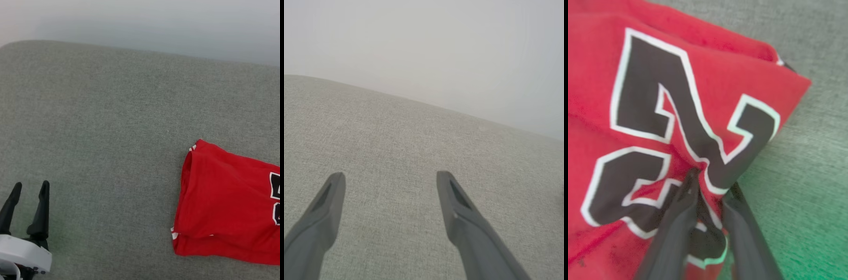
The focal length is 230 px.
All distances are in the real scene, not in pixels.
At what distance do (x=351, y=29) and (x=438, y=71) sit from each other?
0.791 feet

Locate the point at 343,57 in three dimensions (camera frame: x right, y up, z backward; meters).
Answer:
(-0.208, 0.213, -0.576)

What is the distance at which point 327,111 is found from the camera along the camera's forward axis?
12.73 inches

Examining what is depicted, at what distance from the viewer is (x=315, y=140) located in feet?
0.86

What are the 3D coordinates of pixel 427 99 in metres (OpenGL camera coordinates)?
(0.009, 0.111, -0.640)

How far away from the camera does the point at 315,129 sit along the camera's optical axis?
279 millimetres

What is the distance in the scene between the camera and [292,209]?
0.612 ft

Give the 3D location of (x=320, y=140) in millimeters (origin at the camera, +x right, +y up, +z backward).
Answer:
(-125, 0, -265)

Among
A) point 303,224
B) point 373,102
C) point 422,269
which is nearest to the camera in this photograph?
point 303,224

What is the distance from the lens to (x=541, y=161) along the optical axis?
0.34 meters

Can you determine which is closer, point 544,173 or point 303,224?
point 303,224

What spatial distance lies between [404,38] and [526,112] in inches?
15.08

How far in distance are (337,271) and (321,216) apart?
0.12 meters

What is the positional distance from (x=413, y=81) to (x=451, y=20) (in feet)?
0.55

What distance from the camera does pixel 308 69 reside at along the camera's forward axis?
23.17 inches

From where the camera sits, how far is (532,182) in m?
0.30

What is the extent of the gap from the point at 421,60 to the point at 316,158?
425 mm

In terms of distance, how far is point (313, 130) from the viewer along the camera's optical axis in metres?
0.28

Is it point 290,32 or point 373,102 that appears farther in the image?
point 290,32

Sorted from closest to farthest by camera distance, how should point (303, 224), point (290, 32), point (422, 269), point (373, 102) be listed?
1. point (303, 224)
2. point (422, 269)
3. point (373, 102)
4. point (290, 32)

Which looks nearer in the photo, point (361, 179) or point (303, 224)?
point (303, 224)

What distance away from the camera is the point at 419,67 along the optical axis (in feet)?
1.95

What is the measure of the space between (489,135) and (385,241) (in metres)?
0.24
